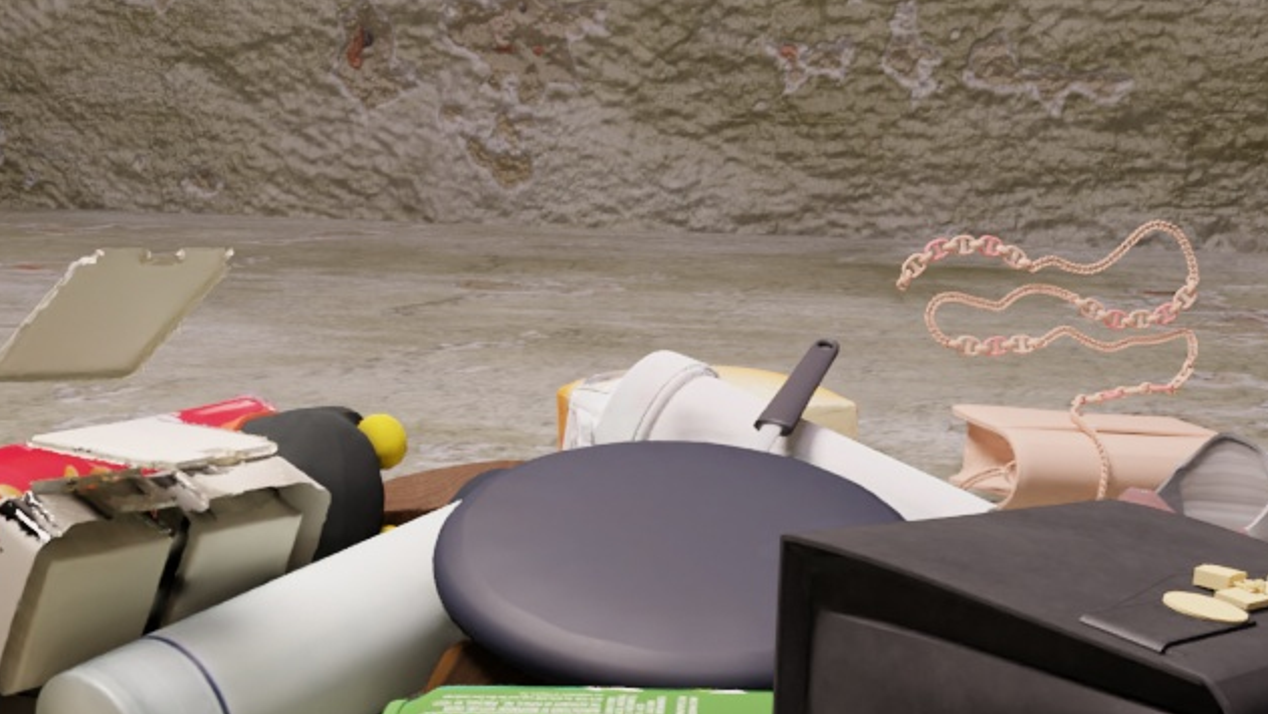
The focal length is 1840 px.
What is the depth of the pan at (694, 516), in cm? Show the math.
Endpoints: (462, 656), (873, 492)
True span ≈ 19.2 cm
Span in the image = sqrt((873 - 462)^2 + (656 - 492)^2) = 443 px
Depth = focal length * true span / span in the image = 1840 * 19.2 / 443 = 79.7 cm
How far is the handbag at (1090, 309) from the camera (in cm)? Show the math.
Endpoints: (895, 285), (1199, 285)
True span ≈ 17.9 cm
Span in the image = 1199 - 895 = 304 px
Depth = focal length * true span / span in the image = 1840 * 17.9 / 304 = 108.3 cm
